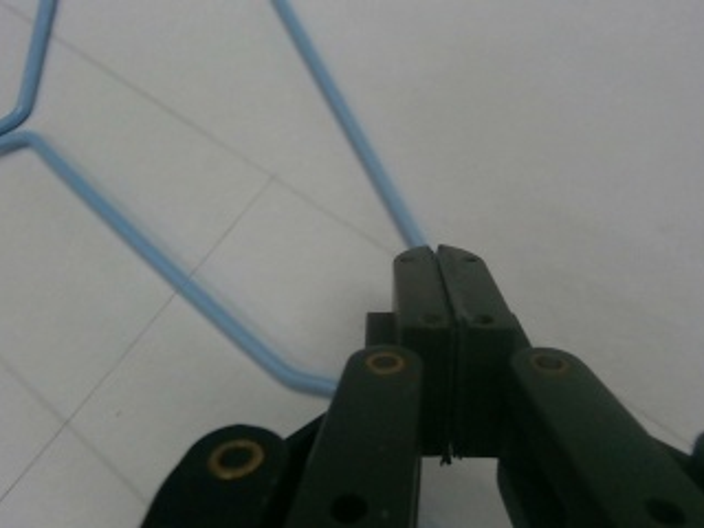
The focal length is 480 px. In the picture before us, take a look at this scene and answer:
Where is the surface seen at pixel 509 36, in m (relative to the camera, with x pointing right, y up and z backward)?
(0.054, 0.078, -0.159)

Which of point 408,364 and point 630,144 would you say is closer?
point 408,364

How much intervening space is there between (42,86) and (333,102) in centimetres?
11.0

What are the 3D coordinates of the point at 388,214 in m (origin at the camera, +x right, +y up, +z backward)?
(0.011, 0.015, -0.146)

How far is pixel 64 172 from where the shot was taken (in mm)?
170

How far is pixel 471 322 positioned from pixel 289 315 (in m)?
0.078

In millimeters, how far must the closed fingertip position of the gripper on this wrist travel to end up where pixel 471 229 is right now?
37

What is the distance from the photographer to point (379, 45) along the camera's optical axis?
166 mm

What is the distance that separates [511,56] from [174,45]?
0.121 metres

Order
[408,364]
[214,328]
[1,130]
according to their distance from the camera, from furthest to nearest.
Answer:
1. [1,130]
2. [214,328]
3. [408,364]

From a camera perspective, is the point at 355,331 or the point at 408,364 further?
the point at 355,331

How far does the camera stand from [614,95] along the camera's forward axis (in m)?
0.146

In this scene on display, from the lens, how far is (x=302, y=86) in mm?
166

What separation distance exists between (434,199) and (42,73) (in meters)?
0.154

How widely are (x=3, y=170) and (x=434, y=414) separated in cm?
17.7

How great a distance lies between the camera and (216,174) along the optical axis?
16.0cm

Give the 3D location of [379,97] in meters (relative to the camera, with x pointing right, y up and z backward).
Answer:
(0.010, 0.056, -0.159)

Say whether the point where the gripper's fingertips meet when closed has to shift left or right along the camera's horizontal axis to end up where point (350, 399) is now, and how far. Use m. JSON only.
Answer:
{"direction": "left", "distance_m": 0.018}

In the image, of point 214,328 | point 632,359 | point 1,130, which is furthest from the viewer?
point 1,130

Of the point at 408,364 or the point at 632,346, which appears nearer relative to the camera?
the point at 408,364

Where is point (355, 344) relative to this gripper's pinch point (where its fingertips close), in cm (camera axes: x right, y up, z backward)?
(-1.7, -1.6, -2.4)

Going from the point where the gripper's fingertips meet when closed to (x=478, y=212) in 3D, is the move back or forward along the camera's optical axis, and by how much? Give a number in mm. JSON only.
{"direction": "forward", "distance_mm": 30}

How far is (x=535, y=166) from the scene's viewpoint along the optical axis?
0.468 ft

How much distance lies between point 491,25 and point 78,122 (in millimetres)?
149

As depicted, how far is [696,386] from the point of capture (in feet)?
0.380

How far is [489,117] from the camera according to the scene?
0.494ft

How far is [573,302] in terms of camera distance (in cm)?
12.8
